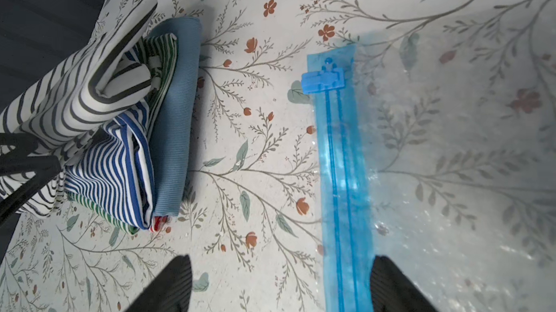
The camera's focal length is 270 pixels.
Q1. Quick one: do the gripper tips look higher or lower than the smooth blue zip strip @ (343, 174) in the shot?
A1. lower

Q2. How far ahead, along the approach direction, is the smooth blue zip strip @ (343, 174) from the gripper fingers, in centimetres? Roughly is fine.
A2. about 8 centimetres

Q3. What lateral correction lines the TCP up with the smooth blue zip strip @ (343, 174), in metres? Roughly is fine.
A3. 0.04 metres to the right

